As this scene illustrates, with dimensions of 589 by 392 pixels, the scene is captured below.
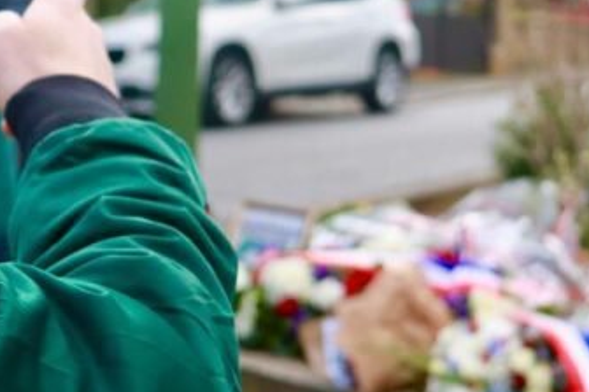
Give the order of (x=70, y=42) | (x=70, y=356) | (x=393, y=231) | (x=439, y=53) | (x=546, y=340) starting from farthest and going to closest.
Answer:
(x=439, y=53) > (x=393, y=231) > (x=546, y=340) > (x=70, y=42) > (x=70, y=356)

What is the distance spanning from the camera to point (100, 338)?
992mm

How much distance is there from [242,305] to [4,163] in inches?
44.8

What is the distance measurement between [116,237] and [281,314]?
3313 millimetres

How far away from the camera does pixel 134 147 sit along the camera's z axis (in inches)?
45.5

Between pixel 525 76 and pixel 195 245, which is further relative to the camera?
pixel 525 76

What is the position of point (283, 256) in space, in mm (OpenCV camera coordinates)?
(-35, 182, 4635)

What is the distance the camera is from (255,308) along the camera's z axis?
443cm

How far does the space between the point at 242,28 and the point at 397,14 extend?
285cm

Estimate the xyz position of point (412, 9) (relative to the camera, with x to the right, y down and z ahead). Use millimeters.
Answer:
(2120, -3354, 27819)

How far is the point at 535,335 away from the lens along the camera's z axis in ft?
12.6

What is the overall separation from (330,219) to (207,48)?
30.8 feet

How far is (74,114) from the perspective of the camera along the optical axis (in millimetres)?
1187

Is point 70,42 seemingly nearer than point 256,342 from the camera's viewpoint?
Yes

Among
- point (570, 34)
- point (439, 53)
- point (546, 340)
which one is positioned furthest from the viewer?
point (439, 53)

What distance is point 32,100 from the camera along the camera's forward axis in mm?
1224

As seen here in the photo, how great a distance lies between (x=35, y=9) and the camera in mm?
1283

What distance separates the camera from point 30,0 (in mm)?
1431

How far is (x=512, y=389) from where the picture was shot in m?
3.68

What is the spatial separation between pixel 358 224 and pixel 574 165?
99.0 inches

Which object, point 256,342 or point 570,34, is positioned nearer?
point 256,342

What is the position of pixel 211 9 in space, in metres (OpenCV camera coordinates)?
(-0.84, -1.87, 15.43)

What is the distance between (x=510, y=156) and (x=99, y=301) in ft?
23.3
